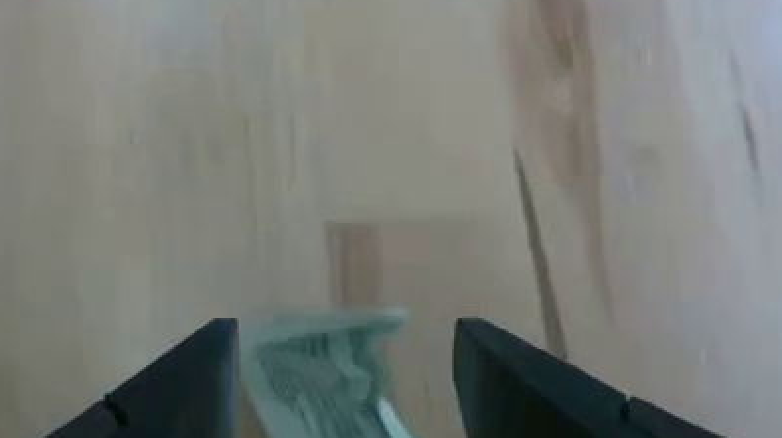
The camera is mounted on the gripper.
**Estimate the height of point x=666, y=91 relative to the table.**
It's 0.0 cm up.

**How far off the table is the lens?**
It's 13.0 cm up.

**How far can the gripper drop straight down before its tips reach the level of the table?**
I'd estimate 2.0 cm.

